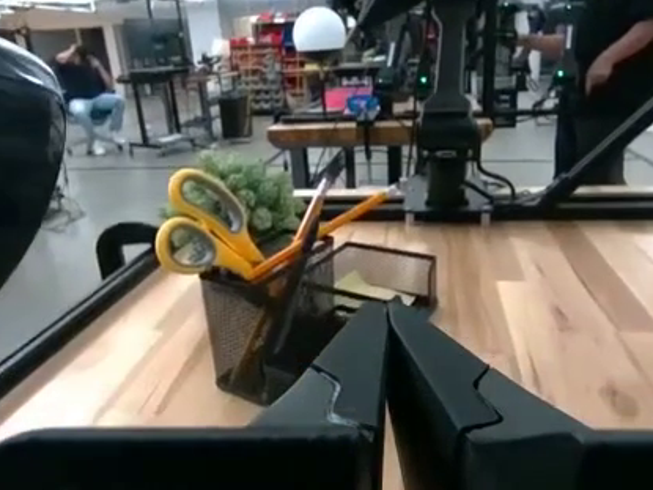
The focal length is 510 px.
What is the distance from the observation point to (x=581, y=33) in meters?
1.725

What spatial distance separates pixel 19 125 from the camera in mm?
190

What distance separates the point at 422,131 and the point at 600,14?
1.396m

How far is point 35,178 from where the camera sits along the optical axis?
0.189 m

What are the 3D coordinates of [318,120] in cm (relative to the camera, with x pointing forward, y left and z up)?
(199.4, 2.7, 48.6)

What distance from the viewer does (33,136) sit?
192mm

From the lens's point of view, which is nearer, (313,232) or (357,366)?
(357,366)

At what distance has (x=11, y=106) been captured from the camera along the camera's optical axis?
19.1 cm

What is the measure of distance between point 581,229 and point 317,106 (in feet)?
5.520

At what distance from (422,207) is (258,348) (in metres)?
0.437

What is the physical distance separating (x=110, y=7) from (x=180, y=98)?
0.932 metres

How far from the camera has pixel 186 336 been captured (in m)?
0.485

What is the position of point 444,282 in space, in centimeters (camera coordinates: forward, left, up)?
(55.0, -12.9, -4.1)

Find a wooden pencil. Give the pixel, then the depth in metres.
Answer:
[356,211], 0.425 metres

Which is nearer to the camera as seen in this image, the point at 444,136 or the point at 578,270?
the point at 578,270

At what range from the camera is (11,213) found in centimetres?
18.4

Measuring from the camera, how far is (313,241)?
40.0cm
